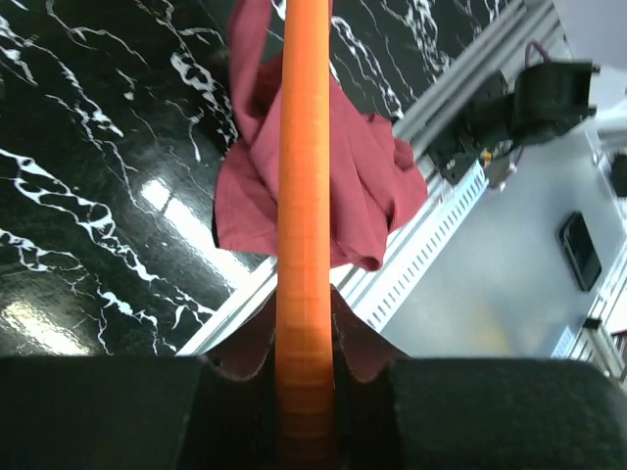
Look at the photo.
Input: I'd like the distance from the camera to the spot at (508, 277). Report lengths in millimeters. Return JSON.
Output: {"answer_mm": 601}
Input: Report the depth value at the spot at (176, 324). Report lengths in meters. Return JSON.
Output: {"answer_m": 0.355}
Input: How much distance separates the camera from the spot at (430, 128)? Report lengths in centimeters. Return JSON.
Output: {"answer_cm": 51.4}
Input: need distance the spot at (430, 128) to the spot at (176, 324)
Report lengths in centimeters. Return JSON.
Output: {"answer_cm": 39.8}
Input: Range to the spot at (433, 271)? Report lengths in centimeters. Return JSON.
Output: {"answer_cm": 51.8}
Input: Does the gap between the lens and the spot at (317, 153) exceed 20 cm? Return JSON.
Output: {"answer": false}
